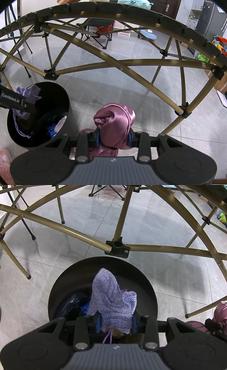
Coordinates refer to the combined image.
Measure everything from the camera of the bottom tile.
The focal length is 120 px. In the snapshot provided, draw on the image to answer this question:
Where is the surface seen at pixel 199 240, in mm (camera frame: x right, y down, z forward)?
(759, -337, 823)

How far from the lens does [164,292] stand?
553mm

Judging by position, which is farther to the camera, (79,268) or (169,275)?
(169,275)

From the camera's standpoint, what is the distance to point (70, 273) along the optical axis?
0.829ft

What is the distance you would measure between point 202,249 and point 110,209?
0.822 m

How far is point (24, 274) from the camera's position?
46.1cm

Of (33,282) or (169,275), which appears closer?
(33,282)

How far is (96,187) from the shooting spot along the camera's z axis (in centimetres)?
102.2

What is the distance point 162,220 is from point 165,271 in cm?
50.9

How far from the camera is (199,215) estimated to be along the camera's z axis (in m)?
1.133

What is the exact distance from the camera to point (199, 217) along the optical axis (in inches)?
42.79

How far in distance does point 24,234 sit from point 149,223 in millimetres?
915

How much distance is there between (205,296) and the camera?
0.572m

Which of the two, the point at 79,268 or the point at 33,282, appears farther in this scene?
the point at 33,282

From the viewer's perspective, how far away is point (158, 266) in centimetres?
61.8

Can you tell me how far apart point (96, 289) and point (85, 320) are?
0.048 m

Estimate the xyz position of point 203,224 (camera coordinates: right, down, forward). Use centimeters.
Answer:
(48.1, -28.9, 45.9)
